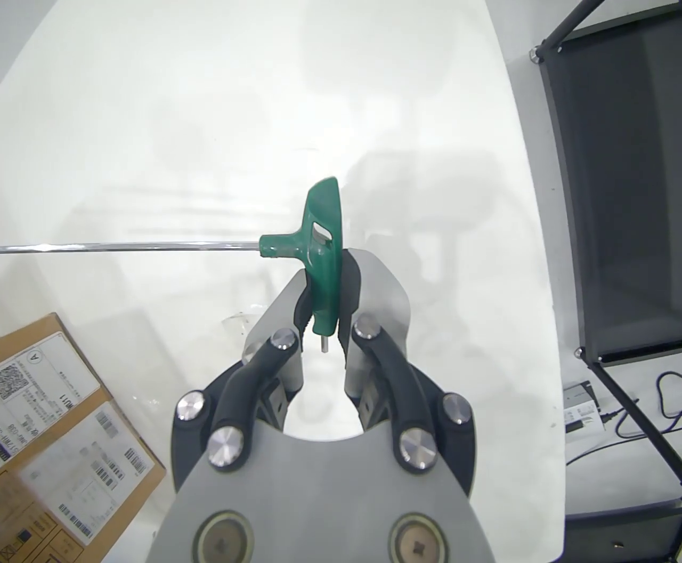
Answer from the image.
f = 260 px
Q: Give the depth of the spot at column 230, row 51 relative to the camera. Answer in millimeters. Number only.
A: 129
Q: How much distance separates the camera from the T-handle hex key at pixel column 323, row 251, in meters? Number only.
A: 0.102
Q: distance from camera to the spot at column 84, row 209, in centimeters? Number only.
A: 19.3
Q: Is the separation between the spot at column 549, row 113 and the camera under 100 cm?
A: Yes
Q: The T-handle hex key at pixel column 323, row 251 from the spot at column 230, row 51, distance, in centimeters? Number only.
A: 12.5
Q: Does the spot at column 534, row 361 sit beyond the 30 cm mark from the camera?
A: No
